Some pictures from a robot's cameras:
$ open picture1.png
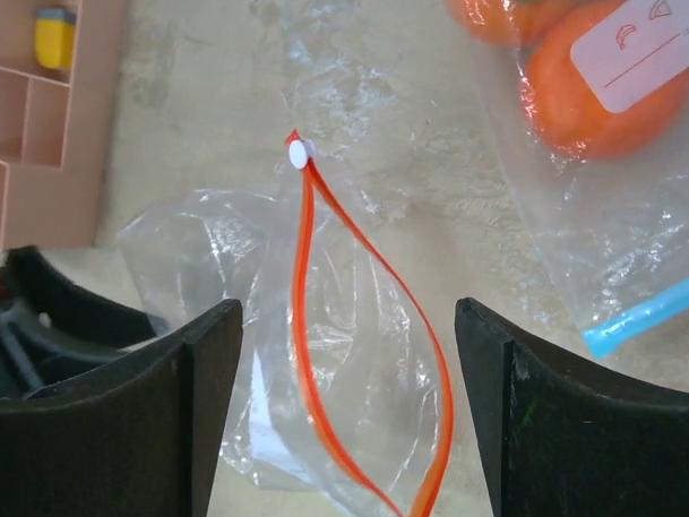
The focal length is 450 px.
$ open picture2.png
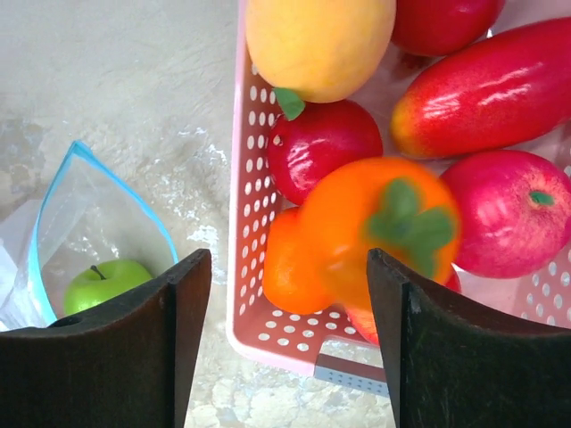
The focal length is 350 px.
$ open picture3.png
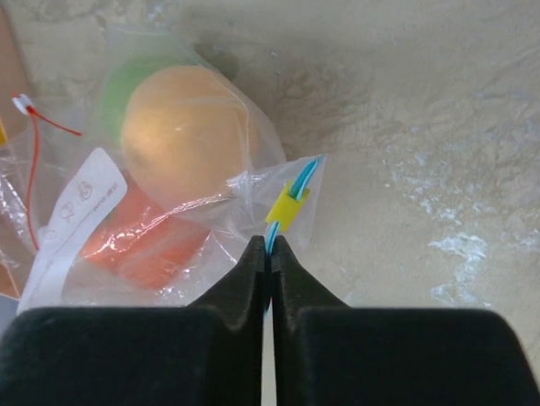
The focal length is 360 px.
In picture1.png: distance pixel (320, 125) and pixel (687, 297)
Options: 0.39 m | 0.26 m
0.26 m
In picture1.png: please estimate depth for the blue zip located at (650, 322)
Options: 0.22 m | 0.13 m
0.22 m
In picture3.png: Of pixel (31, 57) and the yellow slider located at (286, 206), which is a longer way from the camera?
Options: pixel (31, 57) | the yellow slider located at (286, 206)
pixel (31, 57)
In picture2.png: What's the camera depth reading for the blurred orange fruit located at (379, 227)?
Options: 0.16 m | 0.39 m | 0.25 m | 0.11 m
0.16 m
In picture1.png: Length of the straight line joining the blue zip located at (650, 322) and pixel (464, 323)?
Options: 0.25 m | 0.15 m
0.15 m
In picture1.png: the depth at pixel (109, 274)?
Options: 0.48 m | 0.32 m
0.48 m
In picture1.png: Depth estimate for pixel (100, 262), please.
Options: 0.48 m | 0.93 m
0.48 m
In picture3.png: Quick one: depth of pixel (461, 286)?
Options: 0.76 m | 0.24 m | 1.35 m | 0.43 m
0.24 m
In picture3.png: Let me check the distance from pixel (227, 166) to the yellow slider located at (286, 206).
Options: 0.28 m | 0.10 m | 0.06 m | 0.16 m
0.06 m
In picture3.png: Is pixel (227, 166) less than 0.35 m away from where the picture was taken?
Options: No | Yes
Yes
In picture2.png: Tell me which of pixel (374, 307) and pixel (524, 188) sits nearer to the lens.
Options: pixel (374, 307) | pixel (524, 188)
pixel (374, 307)
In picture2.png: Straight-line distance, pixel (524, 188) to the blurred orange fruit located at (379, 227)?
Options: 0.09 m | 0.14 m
0.09 m
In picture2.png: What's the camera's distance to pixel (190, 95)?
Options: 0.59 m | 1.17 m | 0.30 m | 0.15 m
0.30 m
